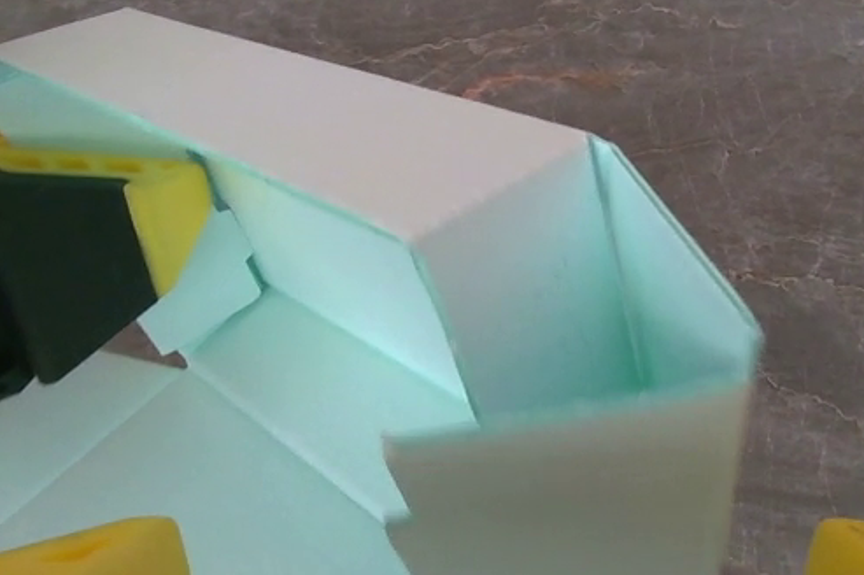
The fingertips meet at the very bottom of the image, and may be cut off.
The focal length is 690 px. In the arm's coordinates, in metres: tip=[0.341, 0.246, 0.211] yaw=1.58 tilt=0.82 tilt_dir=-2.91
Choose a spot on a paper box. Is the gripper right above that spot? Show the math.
Paper box: at (507, 246)
Where the gripper would land: (497, 550)
Offset right in the picture ≈ 0.005 m
Offset up in the picture ≈ 0.038 m
Picture right, in the arm's axes = (cos(yaw), sin(yaw)) = (cos(1.58), sin(1.58)) = (-0.009, 1.000)
Picture up, in the arm's axes = (-sin(yaw), cos(yaw)) = (-1.000, -0.009)
Move = offset right × picture right + offset up × picture up = 0.005 × (-0.009, 1.000) + 0.038 × (-1.000, -0.009) = (-0.038, 0.005) m
Target = tip + move = (0.341, 0.246) + (-0.038, 0.005) = (0.303, 0.251) m
Distance to move = √((-0.038)² + 0.005²) = 0.038 m
Lined up (within 0.02 m)? 0.038 ≥ 0.02, so no
